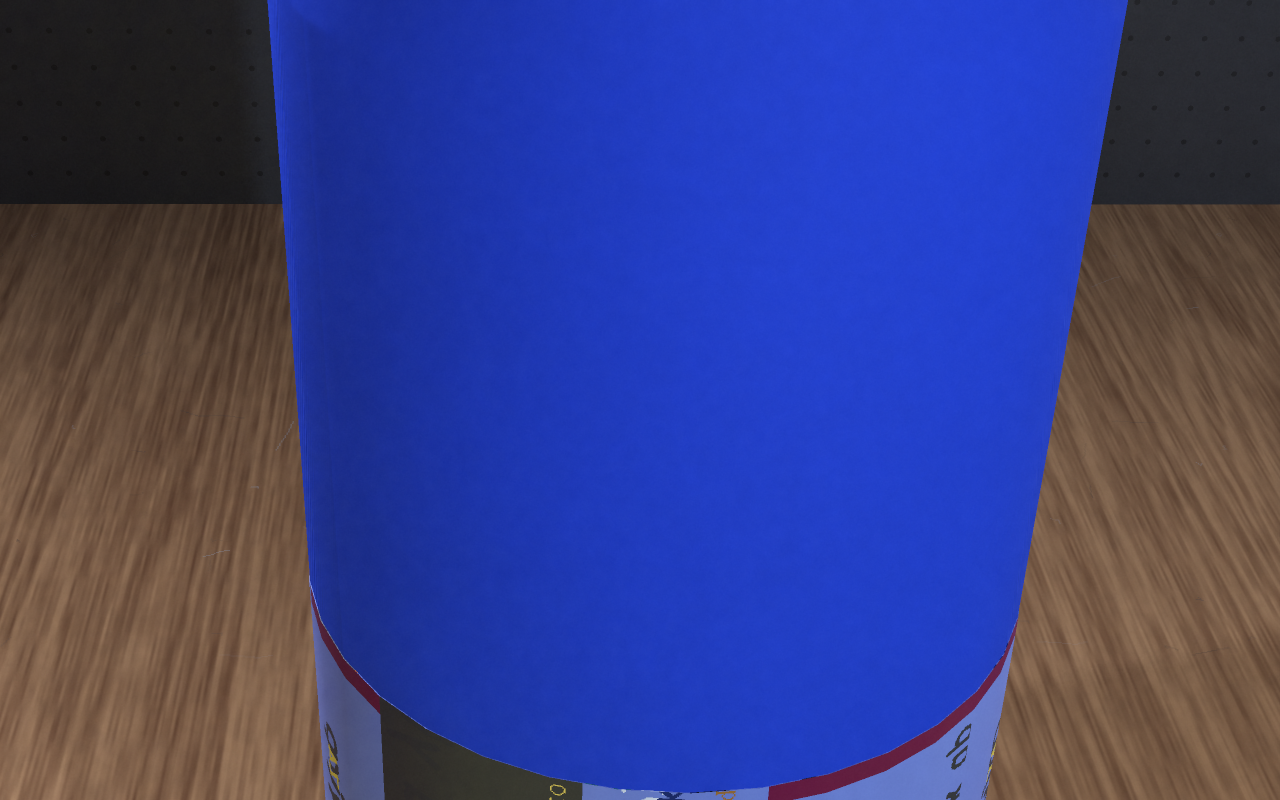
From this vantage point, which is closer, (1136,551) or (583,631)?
(583,631)

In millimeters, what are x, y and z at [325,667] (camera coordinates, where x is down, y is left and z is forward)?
(32, 37, 231)

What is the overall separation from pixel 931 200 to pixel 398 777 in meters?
0.094

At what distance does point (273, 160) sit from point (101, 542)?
0.621 feet

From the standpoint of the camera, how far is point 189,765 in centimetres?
42.6

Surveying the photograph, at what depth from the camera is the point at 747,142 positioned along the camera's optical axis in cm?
16.5

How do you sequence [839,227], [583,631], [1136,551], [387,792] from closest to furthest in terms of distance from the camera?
[839,227], [583,631], [387,792], [1136,551]

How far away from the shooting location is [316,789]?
421 millimetres

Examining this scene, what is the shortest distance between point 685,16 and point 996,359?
5.0cm

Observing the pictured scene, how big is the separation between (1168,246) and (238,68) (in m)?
0.310

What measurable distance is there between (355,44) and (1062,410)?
1.356 ft

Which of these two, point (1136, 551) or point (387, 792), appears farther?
point (1136, 551)

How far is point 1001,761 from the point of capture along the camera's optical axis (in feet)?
1.429

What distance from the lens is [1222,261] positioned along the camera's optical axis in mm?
638

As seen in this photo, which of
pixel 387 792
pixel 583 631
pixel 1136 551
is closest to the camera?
pixel 583 631

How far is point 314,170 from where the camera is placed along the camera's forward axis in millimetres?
188

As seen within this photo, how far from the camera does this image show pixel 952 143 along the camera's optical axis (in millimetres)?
171

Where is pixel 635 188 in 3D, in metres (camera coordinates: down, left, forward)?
(-0.018, 0.000, 0.168)

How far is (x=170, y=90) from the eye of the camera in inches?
24.62

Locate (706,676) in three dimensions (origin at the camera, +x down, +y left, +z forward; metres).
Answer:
(0.028, -0.007, 0.197)

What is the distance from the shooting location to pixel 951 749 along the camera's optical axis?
0.222 m
